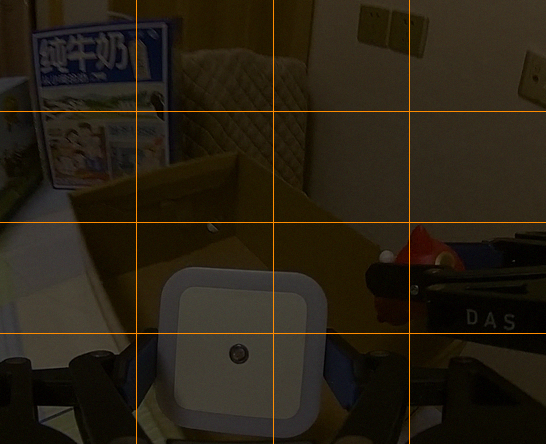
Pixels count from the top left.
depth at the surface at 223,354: 129 millimetres.
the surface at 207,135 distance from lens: 733 millimetres.
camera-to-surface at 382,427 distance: 65 millimetres.
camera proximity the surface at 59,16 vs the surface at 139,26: The surface at 139,26.
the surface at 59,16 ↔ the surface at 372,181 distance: 878 millimetres.
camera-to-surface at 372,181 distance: 897 millimetres.
